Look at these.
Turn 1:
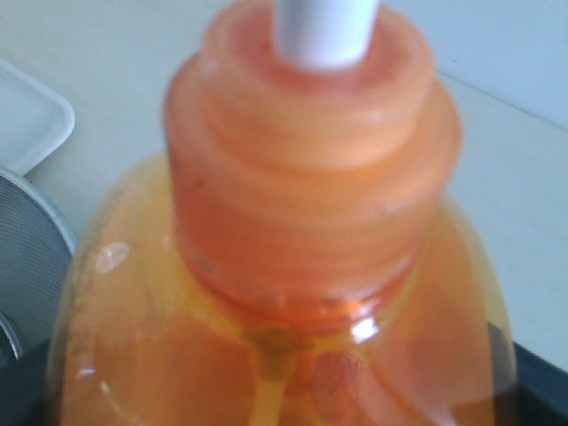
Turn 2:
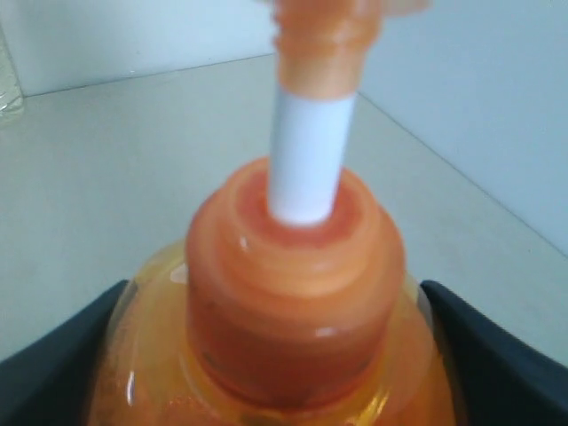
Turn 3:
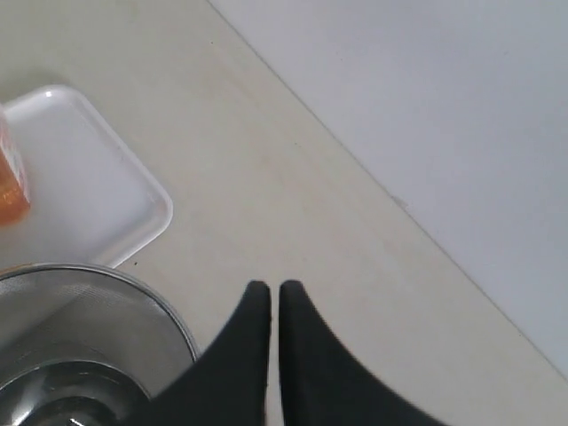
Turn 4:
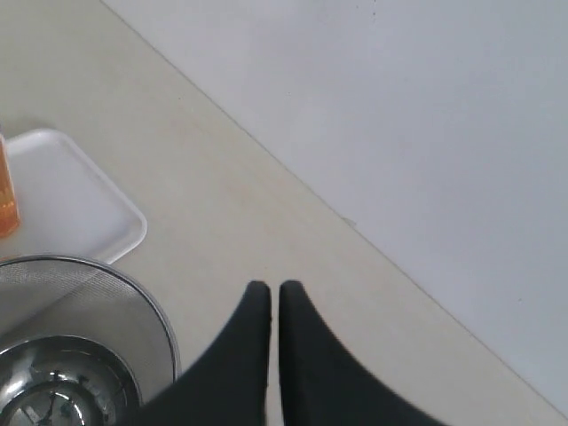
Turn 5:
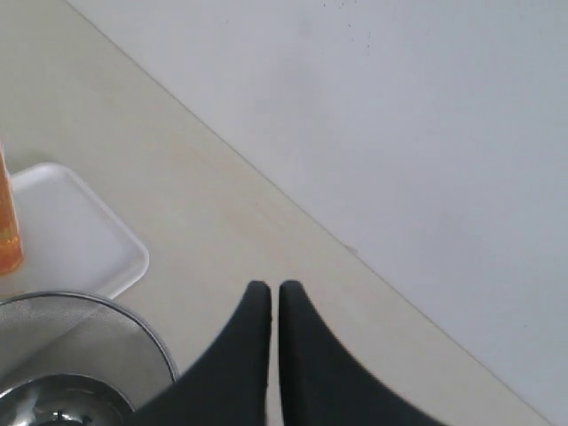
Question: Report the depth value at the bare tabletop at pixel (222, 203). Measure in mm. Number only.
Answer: 618

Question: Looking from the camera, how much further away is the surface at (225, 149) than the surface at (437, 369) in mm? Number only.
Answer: 117

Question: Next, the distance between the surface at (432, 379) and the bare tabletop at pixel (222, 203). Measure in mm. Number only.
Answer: 357

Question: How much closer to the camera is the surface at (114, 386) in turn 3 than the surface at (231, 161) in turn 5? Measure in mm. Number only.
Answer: 338

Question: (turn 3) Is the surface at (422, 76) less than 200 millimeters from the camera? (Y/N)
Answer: N.

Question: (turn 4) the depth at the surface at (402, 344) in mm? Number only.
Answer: 556

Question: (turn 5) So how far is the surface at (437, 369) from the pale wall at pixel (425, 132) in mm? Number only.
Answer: 309

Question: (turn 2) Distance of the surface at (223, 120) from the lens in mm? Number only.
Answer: 538

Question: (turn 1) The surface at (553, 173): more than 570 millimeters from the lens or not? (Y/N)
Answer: N.

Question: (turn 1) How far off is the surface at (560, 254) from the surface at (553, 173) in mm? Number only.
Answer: 74

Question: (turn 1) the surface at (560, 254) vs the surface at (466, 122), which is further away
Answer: surface at (466, 122)

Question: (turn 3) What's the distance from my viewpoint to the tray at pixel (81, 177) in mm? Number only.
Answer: 443

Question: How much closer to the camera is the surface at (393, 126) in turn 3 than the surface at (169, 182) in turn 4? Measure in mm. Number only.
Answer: 80

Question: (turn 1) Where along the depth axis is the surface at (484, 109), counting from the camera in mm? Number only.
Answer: 386

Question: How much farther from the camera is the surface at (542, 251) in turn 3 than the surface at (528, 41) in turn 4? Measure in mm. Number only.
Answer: 68

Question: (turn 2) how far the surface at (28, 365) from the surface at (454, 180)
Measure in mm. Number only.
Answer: 466

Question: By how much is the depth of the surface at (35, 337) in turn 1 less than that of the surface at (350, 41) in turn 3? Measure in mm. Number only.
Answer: 238

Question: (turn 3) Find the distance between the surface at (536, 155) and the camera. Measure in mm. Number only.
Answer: 399

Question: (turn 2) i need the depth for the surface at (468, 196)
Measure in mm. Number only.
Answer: 459

